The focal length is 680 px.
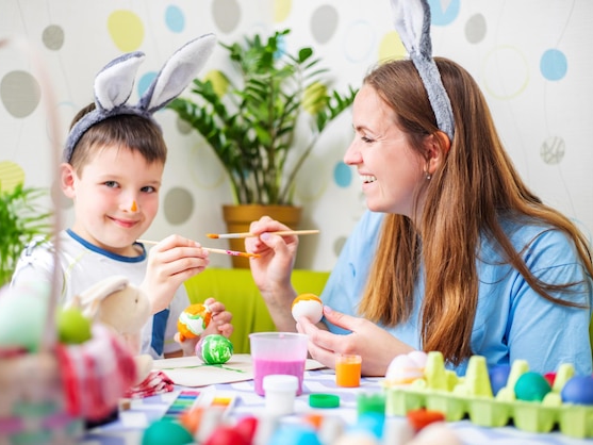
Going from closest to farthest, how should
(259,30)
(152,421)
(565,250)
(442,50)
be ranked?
1. (152,421)
2. (565,250)
3. (442,50)
4. (259,30)

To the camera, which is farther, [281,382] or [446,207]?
[446,207]

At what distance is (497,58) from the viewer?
2.28 meters

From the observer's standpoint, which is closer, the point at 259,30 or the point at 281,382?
the point at 281,382

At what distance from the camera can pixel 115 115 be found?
1.82 meters

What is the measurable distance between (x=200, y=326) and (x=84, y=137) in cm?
61

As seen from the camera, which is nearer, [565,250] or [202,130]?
[565,250]

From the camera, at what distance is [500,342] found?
1605mm

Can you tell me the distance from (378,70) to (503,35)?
0.68 meters

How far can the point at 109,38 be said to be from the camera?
2.42 metres

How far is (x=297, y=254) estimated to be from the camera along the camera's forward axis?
293 centimetres

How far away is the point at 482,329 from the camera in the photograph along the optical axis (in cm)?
161

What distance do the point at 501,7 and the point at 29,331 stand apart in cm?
198

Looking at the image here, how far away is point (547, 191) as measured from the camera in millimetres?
2203

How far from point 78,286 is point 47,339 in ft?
3.65

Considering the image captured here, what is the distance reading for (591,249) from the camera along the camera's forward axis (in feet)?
6.75

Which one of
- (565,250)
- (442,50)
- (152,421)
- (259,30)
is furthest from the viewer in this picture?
(259,30)

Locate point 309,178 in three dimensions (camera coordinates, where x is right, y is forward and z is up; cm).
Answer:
(5, 290, 19)

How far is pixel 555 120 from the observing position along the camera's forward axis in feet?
7.07

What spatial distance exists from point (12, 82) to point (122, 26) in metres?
0.51

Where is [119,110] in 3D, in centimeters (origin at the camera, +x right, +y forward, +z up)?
(-47, 181, 30)

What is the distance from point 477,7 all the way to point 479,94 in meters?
0.70

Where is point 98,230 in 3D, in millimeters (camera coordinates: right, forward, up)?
(-529, 1805, -21)
